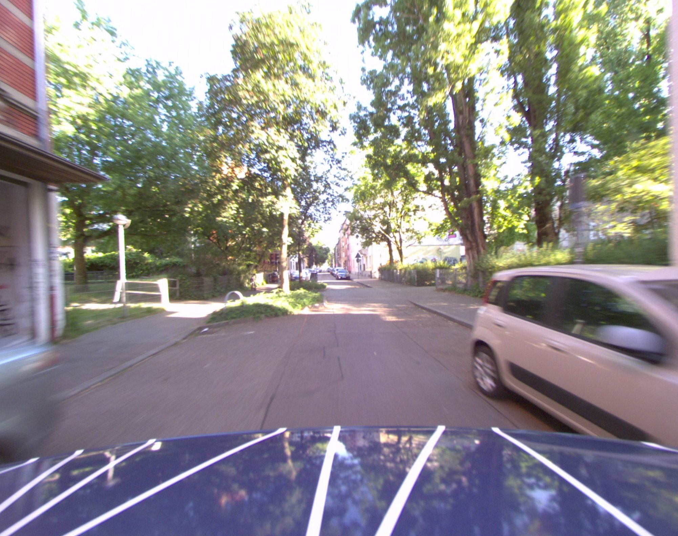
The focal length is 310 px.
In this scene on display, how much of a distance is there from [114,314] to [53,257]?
4.24 metres

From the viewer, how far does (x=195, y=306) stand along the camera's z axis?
1374cm

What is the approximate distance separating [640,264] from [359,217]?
25.4 m

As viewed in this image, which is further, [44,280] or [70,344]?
[70,344]

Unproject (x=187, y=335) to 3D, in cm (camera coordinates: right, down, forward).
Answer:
(-388, 174, 786)

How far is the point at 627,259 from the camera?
6695 mm

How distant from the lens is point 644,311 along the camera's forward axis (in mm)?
2030

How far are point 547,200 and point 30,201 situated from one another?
651 inches

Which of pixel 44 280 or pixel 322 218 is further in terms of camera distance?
pixel 322 218

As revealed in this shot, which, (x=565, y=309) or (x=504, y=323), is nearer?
(x=565, y=309)

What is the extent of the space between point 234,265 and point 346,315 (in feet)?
56.7

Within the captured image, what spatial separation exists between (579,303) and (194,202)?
41.5 feet

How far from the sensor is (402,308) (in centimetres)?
1223

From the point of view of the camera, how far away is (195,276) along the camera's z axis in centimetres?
1685

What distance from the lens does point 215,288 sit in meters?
16.9

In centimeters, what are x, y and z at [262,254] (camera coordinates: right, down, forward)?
(-910, -149, 3654)

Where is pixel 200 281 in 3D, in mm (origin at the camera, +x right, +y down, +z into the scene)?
(-7689, 736, 17025)

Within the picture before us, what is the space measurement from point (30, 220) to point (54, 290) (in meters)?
1.53

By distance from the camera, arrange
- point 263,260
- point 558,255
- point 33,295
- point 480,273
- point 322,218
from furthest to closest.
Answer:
point 263,260 → point 322,218 → point 480,273 → point 558,255 → point 33,295

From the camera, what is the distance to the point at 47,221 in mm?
6552

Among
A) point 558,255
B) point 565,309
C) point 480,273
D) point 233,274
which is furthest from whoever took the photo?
point 233,274

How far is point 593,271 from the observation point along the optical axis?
713 centimetres

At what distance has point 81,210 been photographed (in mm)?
14383
